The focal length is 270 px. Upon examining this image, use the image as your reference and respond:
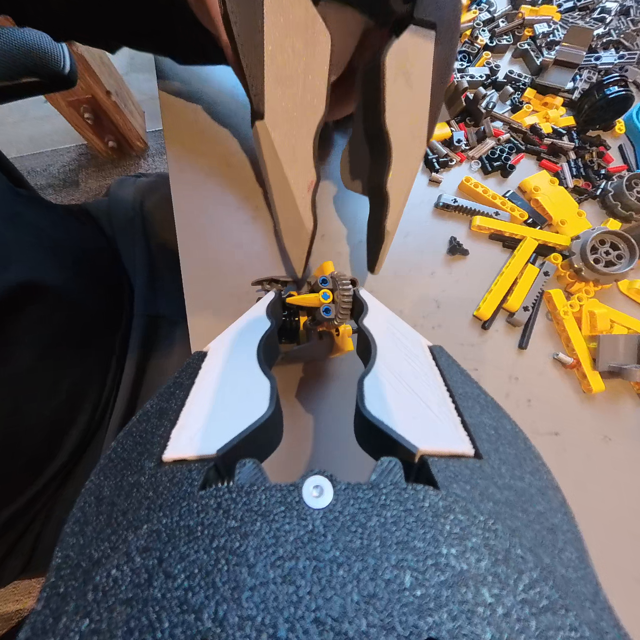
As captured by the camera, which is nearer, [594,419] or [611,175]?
[594,419]

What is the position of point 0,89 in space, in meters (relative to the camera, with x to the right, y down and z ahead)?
(-0.310, -0.223, 0.261)

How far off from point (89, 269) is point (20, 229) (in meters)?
0.05

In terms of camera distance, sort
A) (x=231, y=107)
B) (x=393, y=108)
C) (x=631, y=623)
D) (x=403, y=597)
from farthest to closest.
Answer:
(x=231, y=107) > (x=631, y=623) > (x=393, y=108) > (x=403, y=597)

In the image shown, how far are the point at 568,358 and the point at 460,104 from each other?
207 millimetres

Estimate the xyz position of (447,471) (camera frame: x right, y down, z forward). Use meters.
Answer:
(0.028, 0.033, 0.059)

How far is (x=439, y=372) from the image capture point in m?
0.09

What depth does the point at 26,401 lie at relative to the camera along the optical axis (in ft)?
0.58

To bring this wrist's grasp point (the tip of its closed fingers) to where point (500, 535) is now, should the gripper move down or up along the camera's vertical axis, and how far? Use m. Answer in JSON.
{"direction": "down", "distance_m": 0.051}

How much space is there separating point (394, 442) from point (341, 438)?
11.3 centimetres

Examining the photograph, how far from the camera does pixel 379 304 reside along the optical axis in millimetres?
120

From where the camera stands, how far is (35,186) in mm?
1008

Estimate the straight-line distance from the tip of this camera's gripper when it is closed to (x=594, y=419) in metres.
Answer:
0.19

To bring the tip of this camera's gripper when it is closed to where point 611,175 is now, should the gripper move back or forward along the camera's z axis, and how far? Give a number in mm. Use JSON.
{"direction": "forward", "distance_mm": 60}

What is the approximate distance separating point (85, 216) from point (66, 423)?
22.5 cm

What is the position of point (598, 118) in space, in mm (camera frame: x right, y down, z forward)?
(227, -164, 219)

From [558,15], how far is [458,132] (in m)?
0.18

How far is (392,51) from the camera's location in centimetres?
10.8

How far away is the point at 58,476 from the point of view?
20.8 centimetres

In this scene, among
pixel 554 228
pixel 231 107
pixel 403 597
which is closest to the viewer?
pixel 403 597

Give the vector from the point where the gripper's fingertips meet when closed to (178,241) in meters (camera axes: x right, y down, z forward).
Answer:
(-0.105, -0.045, 0.048)

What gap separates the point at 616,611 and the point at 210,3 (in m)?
0.37

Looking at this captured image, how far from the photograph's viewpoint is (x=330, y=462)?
0.17m

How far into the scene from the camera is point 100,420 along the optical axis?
22.4cm

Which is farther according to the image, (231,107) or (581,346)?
(231,107)

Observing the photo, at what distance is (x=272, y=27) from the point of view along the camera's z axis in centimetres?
9.1

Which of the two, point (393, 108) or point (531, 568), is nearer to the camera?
point (531, 568)
